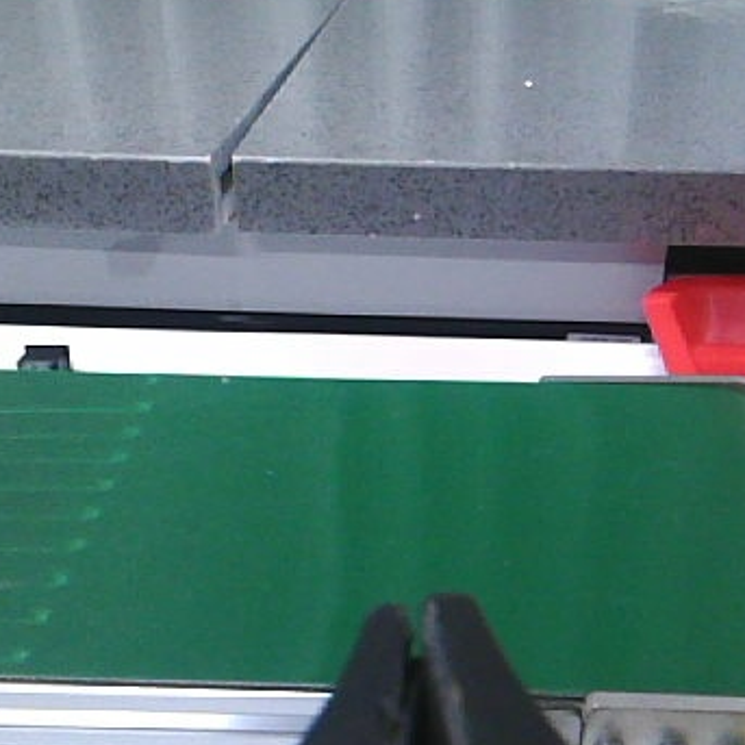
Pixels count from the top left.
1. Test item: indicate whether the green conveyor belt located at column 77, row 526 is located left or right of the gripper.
Left
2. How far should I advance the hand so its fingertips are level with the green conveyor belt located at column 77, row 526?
~17 cm
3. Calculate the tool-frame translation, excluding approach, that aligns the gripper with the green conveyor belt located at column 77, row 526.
Left by 10 cm, down by 7 cm
